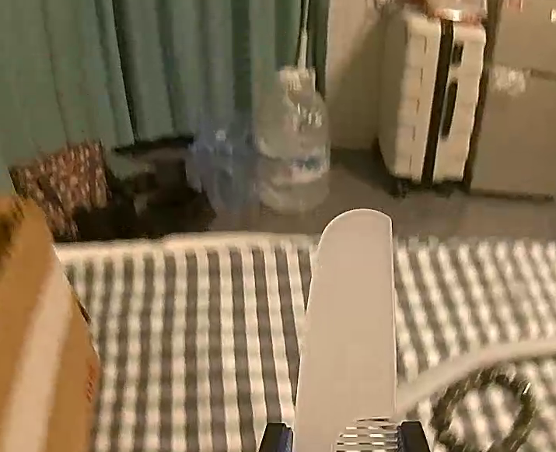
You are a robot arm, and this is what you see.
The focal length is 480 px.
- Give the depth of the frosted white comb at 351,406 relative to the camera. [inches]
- Somewhere near 4.3 in.
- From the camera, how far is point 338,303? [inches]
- Estimated at 5.0 in.
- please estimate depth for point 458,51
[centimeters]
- Roughly 137.2 cm from the viewpoint.
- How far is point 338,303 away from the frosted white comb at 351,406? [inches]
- Roughly 1.1 in in a straight line.
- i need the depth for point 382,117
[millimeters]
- It's 1789 mm away.
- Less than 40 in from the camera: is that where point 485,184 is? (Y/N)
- N
